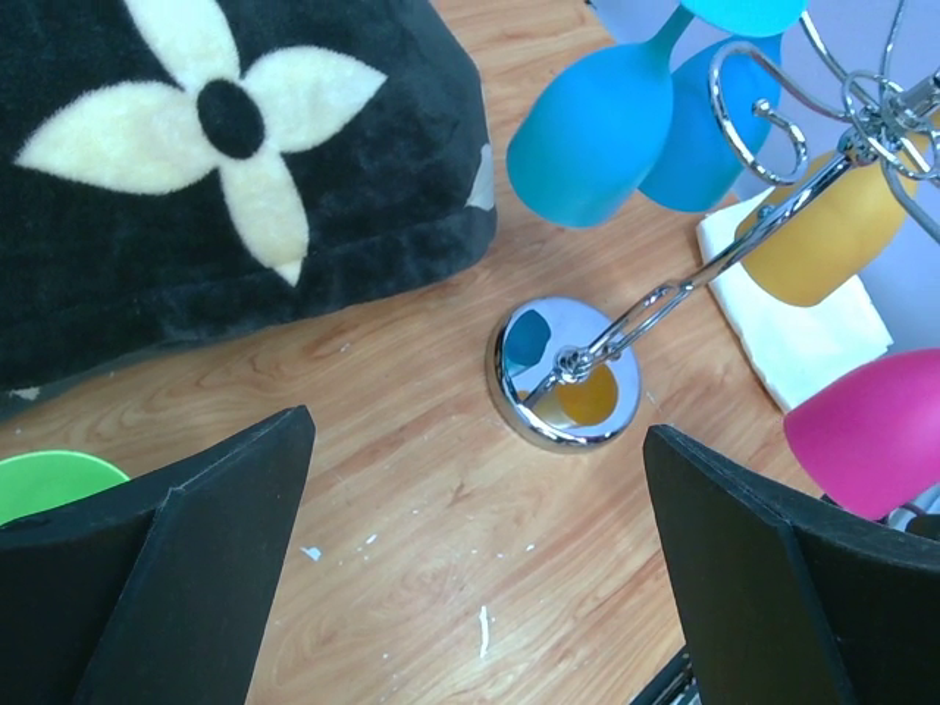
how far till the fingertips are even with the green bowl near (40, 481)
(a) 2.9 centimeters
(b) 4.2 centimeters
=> (a) 2.9 centimeters
